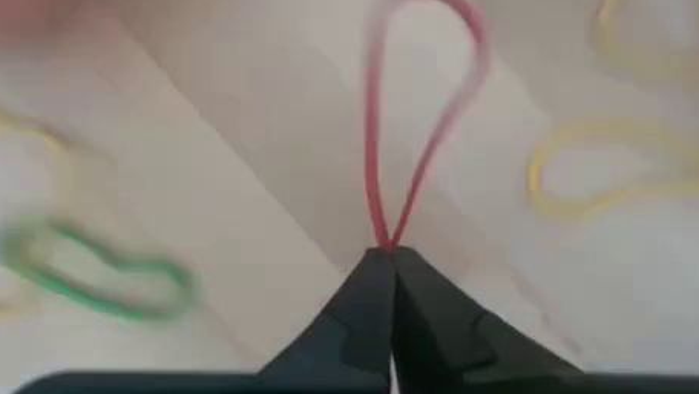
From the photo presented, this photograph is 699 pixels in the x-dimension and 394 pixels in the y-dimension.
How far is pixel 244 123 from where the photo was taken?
0.185 meters

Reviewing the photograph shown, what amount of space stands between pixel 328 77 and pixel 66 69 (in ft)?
0.330

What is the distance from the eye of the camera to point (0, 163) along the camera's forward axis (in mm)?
192

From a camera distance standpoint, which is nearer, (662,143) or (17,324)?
(662,143)

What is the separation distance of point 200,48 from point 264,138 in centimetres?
4.1

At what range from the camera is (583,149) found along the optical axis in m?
0.179

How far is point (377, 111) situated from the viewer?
0.597 feet

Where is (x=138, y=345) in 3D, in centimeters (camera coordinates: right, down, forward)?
(-8.4, 5.9, 19.6)

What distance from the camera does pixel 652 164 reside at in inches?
7.01

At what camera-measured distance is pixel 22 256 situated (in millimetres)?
195

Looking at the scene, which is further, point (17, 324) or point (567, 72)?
point (17, 324)

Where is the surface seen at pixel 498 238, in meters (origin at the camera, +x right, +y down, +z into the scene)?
(0.054, 0.015, 0.184)

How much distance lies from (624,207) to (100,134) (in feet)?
0.642

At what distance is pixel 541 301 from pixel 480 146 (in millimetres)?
61

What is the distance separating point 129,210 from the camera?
0.191m

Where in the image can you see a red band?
[423,89]

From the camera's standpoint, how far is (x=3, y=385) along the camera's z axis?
0.660 feet

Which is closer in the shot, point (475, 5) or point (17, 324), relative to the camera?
point (475, 5)
